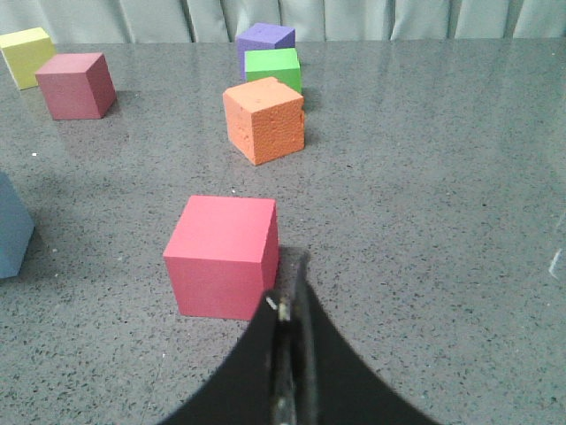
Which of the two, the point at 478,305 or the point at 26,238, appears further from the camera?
the point at 26,238

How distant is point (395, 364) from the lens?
0.885ft

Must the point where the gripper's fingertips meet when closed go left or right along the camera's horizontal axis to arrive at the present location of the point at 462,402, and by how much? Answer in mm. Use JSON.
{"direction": "right", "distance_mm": 101}

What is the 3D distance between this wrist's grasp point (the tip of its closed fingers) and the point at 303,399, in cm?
4.3

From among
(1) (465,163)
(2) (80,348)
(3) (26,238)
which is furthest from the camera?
(1) (465,163)

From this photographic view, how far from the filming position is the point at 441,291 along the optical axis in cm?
31.1

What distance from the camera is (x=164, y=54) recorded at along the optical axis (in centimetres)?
70.2

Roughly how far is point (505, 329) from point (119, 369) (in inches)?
9.76

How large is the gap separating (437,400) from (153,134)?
1.299 feet

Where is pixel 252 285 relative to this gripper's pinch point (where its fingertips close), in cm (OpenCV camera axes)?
(-2.0, 2.1, 15.8)

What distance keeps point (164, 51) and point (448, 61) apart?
438 mm

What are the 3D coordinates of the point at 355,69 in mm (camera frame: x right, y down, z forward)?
(107, -189, 624)

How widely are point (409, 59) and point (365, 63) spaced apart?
64mm

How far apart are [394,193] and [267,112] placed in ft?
0.463

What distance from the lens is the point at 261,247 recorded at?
270mm

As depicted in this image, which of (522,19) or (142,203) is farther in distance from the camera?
(522,19)

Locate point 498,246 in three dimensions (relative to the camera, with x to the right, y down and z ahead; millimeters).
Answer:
(171, 35, 343)

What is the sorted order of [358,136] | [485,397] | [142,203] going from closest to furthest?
1. [485,397]
2. [142,203]
3. [358,136]

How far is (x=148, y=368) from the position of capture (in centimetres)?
27.5

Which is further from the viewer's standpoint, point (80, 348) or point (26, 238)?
point (26, 238)

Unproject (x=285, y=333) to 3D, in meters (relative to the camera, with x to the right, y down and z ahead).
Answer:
(0.001, 0.028, 0.095)

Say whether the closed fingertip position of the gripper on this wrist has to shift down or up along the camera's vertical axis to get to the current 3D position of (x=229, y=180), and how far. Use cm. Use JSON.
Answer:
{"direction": "up", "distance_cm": 5.4}

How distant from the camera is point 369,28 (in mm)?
708

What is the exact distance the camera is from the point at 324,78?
60.7 centimetres

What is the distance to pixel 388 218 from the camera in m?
0.375

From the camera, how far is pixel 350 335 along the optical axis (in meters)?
0.287

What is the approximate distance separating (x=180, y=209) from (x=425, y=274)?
0.707 ft
